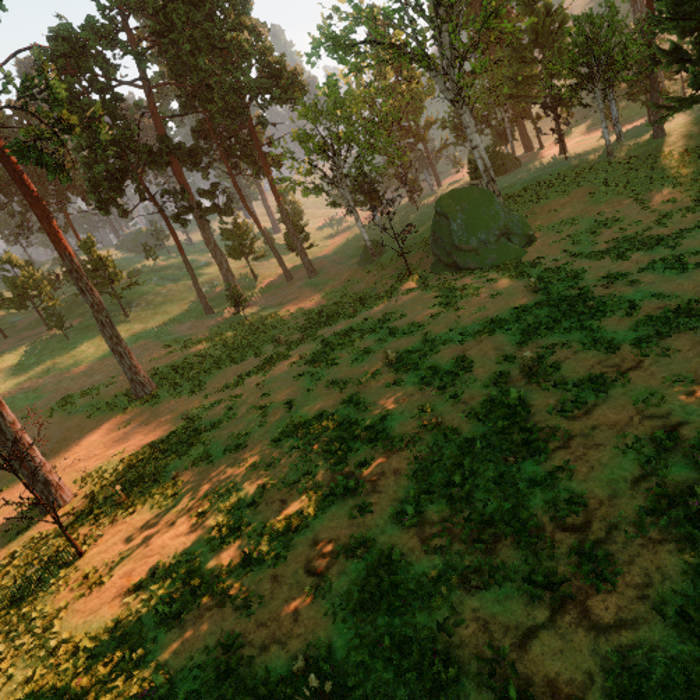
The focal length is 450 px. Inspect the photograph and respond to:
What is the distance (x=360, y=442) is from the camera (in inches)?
606

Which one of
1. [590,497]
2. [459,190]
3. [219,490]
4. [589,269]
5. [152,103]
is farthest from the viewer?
[152,103]

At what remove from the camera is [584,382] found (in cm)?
1353

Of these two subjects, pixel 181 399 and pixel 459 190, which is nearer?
pixel 181 399

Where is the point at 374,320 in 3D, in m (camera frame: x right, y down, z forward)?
(1.53, -1.84, 26.61)

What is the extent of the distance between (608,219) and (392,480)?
23.7 meters

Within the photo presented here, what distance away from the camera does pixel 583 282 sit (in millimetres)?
20403

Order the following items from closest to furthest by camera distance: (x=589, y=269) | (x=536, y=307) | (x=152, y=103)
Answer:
(x=536, y=307) → (x=589, y=269) → (x=152, y=103)

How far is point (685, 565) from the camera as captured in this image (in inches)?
308

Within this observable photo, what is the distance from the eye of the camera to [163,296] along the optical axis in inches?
2059

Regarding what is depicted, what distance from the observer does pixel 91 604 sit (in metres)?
13.3

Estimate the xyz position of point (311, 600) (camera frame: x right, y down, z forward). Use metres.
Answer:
(-0.83, 5.65, 10.44)

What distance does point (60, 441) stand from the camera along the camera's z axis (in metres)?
26.9

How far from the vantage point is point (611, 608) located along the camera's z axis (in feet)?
25.4

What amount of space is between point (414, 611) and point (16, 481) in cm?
2360

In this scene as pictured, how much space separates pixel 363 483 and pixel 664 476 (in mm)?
7651

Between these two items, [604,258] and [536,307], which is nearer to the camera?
[536,307]

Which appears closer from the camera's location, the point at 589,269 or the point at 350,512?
the point at 350,512

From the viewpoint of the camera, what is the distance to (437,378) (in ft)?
56.9

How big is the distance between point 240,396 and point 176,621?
1298cm

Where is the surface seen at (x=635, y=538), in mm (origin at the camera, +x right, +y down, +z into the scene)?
(5646, 3717, 8636)

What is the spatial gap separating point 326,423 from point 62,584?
959 cm

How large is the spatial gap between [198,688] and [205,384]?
1993 centimetres
